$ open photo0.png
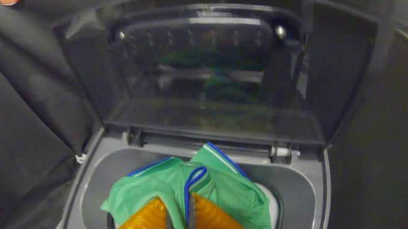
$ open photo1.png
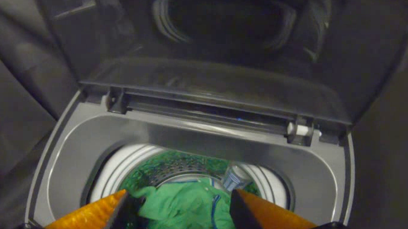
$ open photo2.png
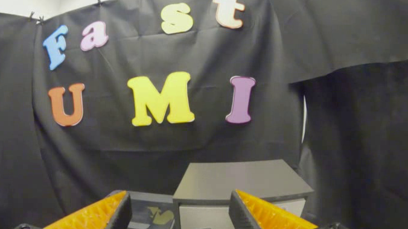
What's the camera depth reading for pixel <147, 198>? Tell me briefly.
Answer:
Depth: 30.0 in.
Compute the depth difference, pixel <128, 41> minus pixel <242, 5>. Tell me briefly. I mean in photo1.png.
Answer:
It's 1.6 in deeper.
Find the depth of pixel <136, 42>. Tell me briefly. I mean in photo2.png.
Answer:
Depth: 34.2 in.
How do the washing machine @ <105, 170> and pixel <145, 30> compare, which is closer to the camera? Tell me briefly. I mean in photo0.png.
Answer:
Pixel <145, 30> is closest.
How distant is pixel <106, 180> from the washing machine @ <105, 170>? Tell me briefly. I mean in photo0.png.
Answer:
About 0.6 in apart.
